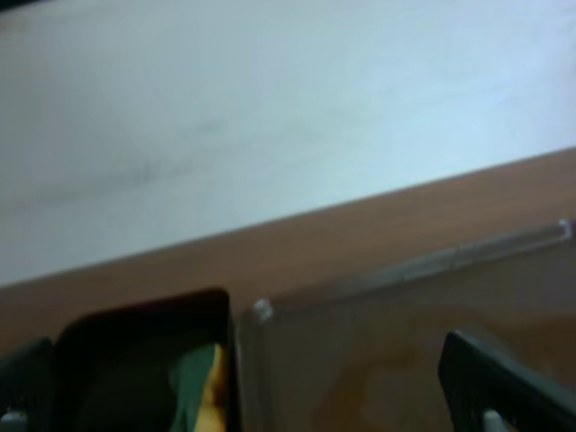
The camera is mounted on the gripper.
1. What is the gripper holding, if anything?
Nothing that can be seen
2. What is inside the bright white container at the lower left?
The container at the lower left is black, not white, and it has something green and yellow in it.
3. Is the spot at column 497, row 403 nearer the camera than the spot at column 367, row 81 is?
Yes
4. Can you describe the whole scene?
A blurry, dim view shows a brown surface with a pale, whitish area above it. At the lower left is a dark container with something green and yellow in it, and to its right is a flat panel or shallow tray with a shiny, see-through-looking rim. Dark gripper parts show at the bottom corners.
5. Check whether the distance from the camera to the point @ column 197, row 384 is below 0.6 metres.
Yes
